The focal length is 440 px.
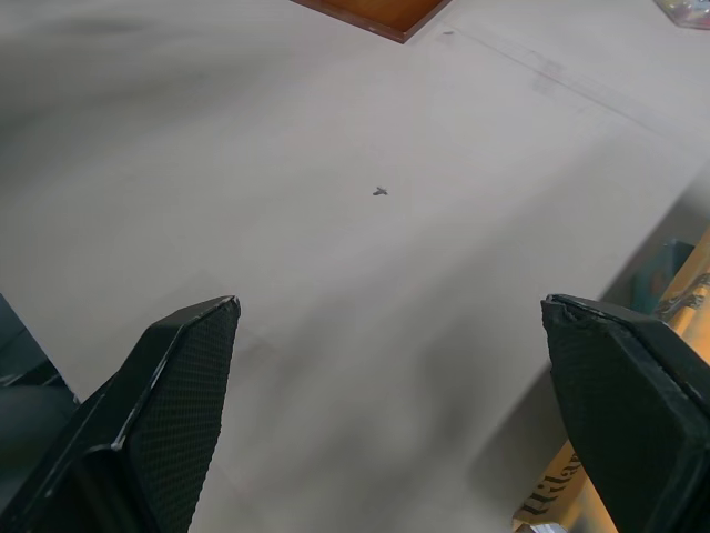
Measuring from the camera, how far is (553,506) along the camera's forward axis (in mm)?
128

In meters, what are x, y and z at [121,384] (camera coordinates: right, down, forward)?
(-0.034, 0.018, 0.064)

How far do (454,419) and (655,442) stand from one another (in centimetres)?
12.0

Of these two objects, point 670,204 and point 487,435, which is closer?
point 487,435

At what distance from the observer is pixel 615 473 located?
0.07 m

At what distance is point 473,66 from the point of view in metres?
0.35

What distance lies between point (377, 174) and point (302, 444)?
16.0 cm

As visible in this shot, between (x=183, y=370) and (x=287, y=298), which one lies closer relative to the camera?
(x=183, y=370)

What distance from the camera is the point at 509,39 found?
382 millimetres

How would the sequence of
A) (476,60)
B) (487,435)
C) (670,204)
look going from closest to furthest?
(487,435)
(670,204)
(476,60)

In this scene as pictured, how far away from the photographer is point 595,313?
0.265 ft

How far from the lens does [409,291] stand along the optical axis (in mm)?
213

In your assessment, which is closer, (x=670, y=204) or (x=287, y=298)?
(x=287, y=298)

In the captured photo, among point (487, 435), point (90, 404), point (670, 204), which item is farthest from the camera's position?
point (670, 204)

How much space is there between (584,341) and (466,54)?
34.2 cm

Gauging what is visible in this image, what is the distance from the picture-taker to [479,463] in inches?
6.58

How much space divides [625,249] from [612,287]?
3.3 cm

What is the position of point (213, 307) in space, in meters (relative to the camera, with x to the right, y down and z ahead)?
(-0.028, 0.008, 0.091)

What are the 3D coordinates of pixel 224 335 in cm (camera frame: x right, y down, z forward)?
(-2.7, 1.5, 9.5)

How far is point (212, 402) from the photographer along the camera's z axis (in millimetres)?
84

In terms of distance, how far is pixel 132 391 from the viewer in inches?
2.48

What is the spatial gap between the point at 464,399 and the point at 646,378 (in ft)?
0.41

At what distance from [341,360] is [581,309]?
11.8 centimetres
